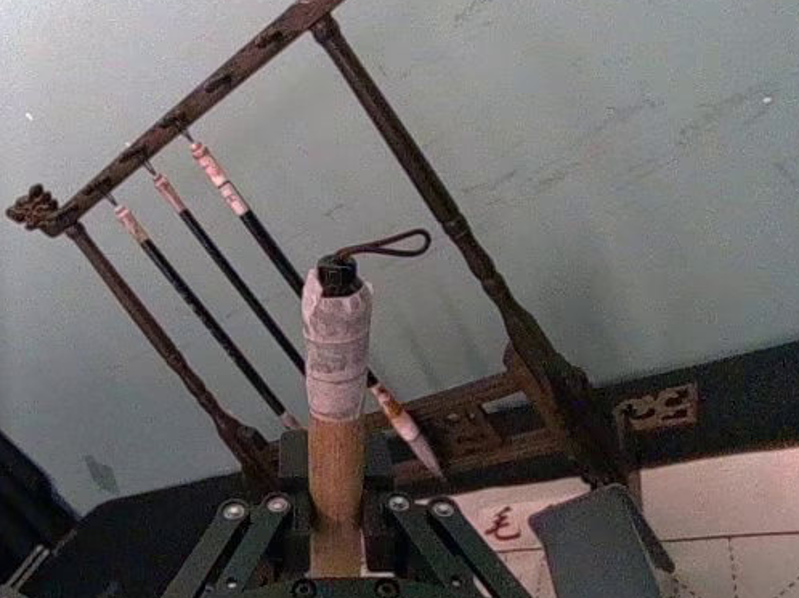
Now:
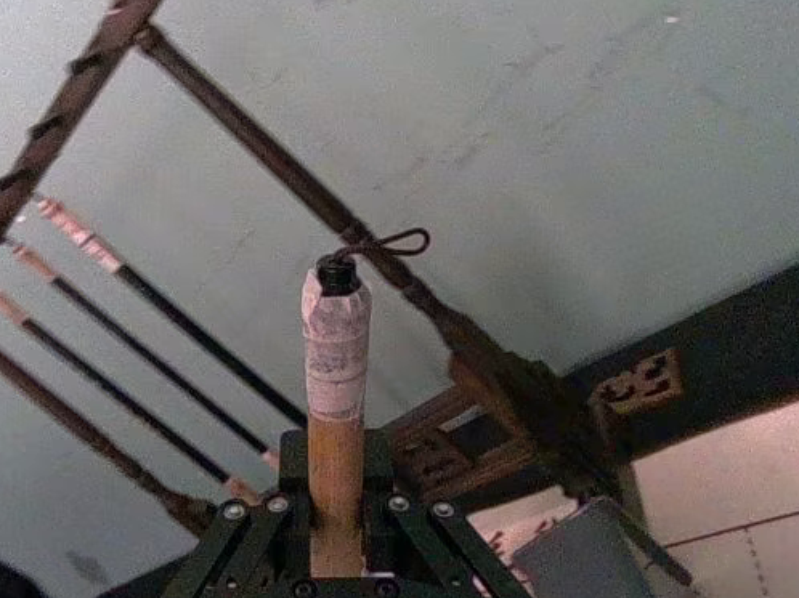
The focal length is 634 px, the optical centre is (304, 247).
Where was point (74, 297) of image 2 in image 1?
[196, 230]
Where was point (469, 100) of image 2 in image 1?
[568, 131]
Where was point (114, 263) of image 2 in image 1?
[242, 208]
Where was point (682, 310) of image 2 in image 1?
[711, 353]
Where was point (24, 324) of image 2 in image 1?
[143, 244]
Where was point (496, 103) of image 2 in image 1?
[592, 139]
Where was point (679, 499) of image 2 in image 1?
[676, 507]
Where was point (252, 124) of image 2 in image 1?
[394, 117]
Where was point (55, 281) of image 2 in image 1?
[183, 212]
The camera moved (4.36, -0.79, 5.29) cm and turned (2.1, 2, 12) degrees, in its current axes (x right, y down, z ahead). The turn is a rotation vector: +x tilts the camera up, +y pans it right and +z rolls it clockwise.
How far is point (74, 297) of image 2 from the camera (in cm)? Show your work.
Same point in image 1: (196, 230)
Lens distortion: small
Corrected for the turn = (196, 230) rotated by (-2.1, -2, -12) degrees = (174, 278)
Parallax in x = 174 - 74 = 100 px
Pixels from centre = 174 - 304 = -130 px
Depth = (focal length * move right - pixels from centre * move ahead) / parallax = (634 * 4.36 - (-130) * 5.29) / 100 = (2764.24 - (-687.7)) / 100 = 3451.94 / 100 = 34.5 cm
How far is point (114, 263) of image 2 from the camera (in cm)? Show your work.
Same point in image 1: (242, 208)
Lens distortion: small
Corrected for the turn = (242, 208) rotated by (-2.1, -2, -12) degrees = (215, 247)
Parallax in x = 215 - 114 = 101 px
Pixels from centre = 215 - 304 = -89 px
Depth = (focal length * move right - pixels from centre * move ahead) / parallax = (634 * 4.36 - (-89) * 5.29) / 101 = (2764.24 - (-470.81)) / 101 = 3235.05 / 101 = 32.0 cm
